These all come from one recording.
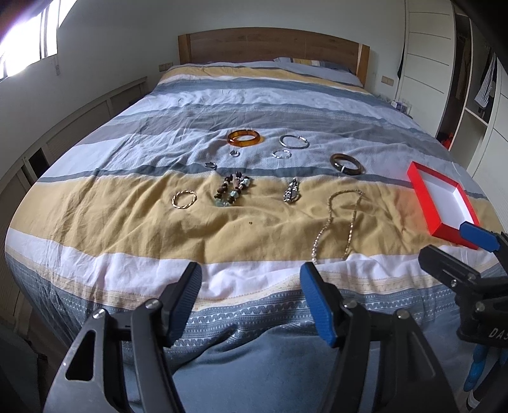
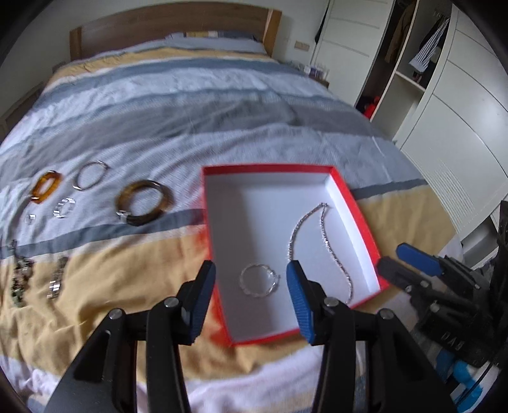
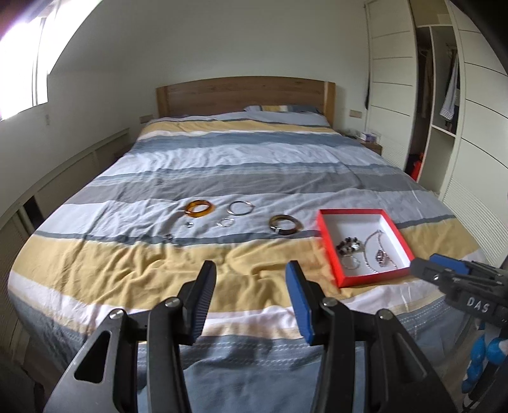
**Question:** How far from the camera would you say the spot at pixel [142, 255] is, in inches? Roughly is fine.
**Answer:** roughly 15 inches

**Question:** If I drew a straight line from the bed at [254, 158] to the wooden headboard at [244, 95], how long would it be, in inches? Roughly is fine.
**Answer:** roughly 49 inches

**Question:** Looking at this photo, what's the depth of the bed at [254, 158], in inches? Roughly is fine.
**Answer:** roughly 34 inches

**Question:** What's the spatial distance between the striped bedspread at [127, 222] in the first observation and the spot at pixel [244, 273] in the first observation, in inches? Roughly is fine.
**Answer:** roughly 8 inches

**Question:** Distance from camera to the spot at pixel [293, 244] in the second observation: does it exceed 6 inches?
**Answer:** yes

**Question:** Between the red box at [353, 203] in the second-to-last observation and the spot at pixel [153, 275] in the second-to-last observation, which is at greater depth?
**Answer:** the red box at [353, 203] in the second-to-last observation

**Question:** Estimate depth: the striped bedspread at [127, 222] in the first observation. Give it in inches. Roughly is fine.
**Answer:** roughly 10 inches

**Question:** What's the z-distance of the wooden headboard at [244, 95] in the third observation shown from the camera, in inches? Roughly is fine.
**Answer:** roughly 66 inches

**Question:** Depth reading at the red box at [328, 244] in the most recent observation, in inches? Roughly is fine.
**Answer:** roughly 15 inches

